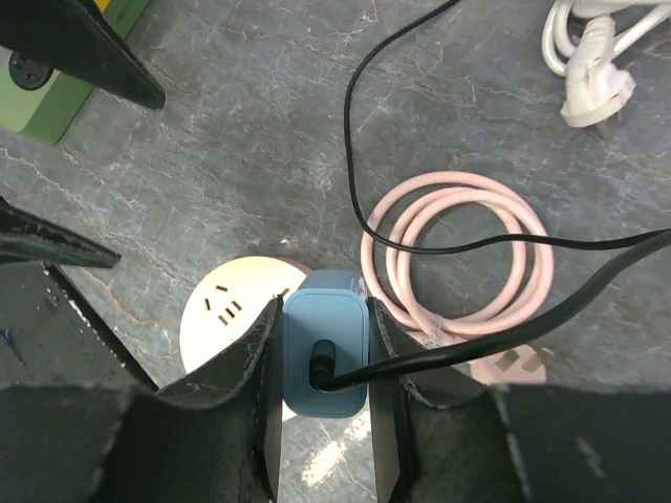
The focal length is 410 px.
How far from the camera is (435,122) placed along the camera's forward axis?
258 mm

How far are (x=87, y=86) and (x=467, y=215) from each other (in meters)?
0.291

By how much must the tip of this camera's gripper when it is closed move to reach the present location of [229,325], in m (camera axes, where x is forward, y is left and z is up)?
(0.100, 0.062, -0.024)

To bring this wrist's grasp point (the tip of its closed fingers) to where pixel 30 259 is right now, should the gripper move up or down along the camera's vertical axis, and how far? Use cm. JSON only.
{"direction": "up", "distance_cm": 1.8}

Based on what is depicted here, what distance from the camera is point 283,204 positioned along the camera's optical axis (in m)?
0.275

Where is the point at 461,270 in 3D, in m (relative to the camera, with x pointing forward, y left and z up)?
(0.251, -0.078, -0.011)

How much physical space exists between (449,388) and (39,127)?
34.3 cm

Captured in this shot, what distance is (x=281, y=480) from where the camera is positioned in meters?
0.267

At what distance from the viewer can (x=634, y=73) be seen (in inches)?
9.30

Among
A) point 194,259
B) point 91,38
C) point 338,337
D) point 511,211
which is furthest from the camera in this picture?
point 194,259

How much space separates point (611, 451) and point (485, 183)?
0.231 meters

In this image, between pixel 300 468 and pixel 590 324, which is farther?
pixel 300 468

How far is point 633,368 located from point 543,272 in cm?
7.8

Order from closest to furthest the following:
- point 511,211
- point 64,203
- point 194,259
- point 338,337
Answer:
1. point 338,337
2. point 511,211
3. point 194,259
4. point 64,203

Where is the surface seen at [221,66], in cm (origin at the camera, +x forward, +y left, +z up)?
(28.9, 7.9, 13.2)

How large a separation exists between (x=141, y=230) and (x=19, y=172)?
0.121 metres

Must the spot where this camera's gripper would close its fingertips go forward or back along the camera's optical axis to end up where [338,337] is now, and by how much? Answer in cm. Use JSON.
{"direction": "back", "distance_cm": 2.1}

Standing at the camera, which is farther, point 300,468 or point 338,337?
point 300,468

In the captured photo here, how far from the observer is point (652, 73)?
23.5 cm

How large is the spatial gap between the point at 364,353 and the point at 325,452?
167mm

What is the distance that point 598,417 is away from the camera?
3.2 cm

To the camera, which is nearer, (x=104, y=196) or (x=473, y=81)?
(x=473, y=81)

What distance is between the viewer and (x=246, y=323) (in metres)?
0.247

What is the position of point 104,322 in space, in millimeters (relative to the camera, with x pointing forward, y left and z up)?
(301, 170, -52)

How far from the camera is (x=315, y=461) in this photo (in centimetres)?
26.4

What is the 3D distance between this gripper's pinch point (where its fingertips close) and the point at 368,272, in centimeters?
11.0

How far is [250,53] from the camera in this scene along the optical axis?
0.286 m
